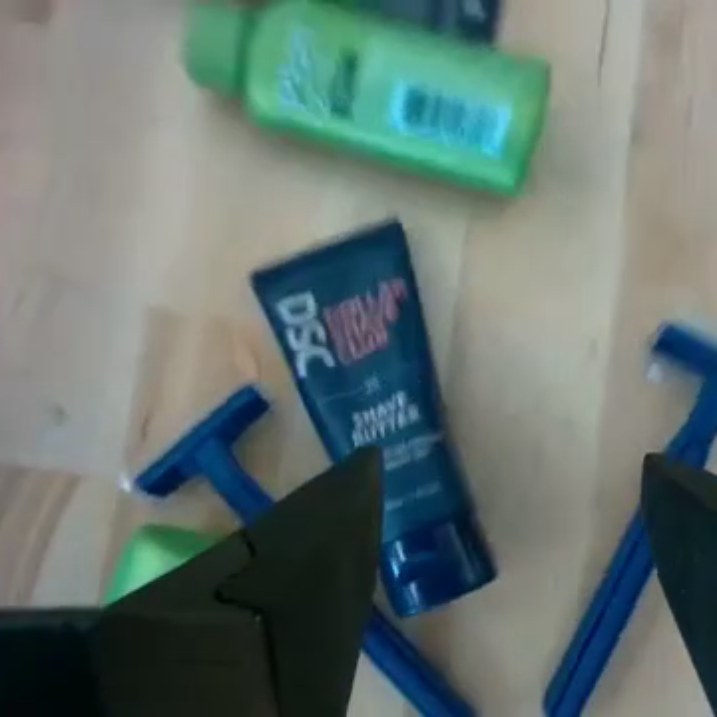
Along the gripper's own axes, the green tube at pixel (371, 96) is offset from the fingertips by 3.2 cm left, 6.4 cm up and 8.4 cm forward.
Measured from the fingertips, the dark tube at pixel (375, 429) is 6.9 cm away.
